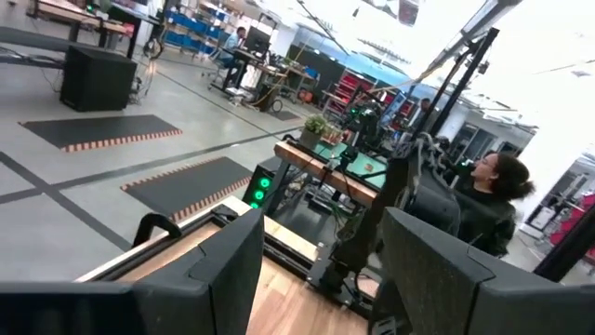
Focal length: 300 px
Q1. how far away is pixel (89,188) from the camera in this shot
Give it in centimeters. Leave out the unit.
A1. 206.5

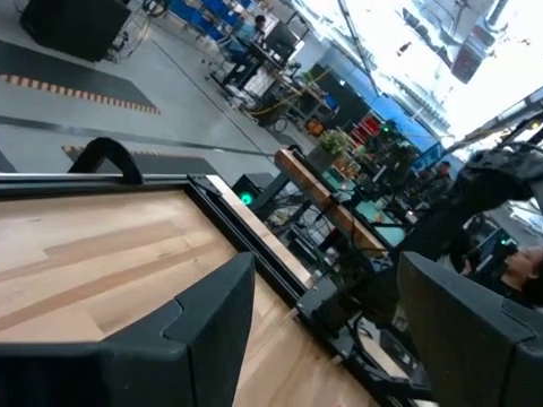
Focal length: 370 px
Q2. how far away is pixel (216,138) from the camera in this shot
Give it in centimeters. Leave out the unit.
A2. 416.6

